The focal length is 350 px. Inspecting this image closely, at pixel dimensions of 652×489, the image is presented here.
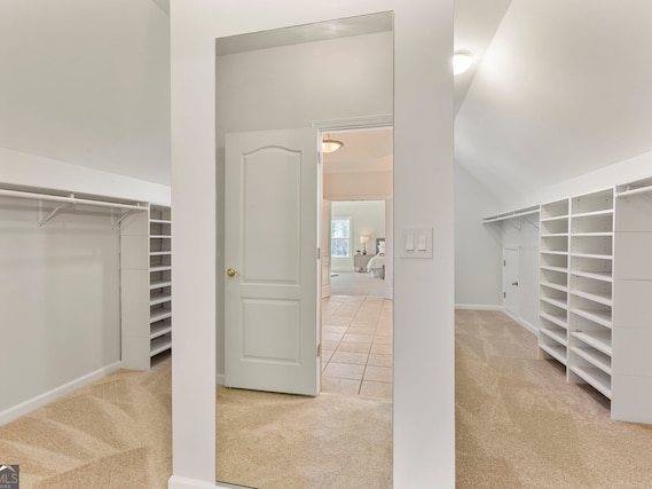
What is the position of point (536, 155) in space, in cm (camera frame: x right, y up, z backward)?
(192, 82, -324)

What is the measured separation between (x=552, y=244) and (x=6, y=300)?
4348mm

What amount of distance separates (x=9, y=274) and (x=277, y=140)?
1.99m

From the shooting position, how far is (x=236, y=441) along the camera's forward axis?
1545 mm

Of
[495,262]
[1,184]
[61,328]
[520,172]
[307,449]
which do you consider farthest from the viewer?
[495,262]

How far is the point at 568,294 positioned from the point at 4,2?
3837 mm

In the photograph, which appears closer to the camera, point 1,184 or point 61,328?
point 1,184

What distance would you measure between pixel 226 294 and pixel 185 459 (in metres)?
0.75

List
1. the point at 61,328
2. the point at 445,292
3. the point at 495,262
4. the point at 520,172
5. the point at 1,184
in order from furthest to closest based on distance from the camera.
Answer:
the point at 495,262
the point at 520,172
the point at 61,328
the point at 1,184
the point at 445,292

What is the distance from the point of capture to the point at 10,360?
213cm

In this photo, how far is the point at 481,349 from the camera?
356cm

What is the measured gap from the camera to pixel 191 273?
4.92 feet

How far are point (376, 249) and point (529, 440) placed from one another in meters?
1.59

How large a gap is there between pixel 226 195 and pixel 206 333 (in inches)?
24.2

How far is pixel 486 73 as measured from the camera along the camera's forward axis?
8.92 ft

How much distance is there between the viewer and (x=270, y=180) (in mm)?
1521

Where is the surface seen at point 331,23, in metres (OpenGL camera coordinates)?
(0.02, 0.87, -1.37)

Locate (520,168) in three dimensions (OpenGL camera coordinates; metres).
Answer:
(2.06, 0.80, -3.75)

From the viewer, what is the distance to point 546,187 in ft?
12.0

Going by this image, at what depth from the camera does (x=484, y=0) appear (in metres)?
1.95

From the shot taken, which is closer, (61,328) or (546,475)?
(546,475)

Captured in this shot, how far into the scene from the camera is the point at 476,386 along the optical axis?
2.76m

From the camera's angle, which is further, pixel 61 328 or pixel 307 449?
pixel 61 328
